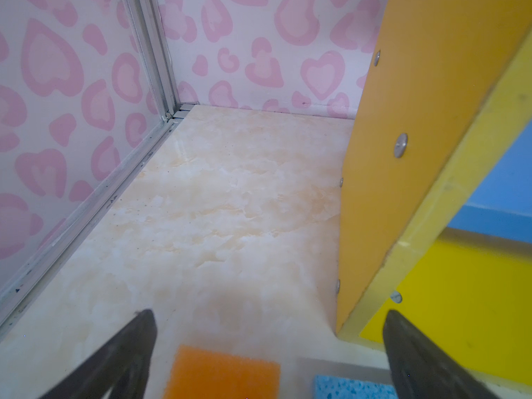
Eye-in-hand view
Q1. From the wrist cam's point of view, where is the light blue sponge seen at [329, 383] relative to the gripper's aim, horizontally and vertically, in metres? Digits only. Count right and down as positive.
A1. 0.040, 0.081

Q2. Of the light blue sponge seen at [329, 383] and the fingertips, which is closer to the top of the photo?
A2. the fingertips

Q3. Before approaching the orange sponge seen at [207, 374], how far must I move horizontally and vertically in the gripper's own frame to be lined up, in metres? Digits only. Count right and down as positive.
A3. -0.037, 0.077

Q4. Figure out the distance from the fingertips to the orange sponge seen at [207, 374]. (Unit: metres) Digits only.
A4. 0.088

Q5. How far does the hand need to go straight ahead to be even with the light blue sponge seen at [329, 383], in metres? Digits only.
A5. 0.019

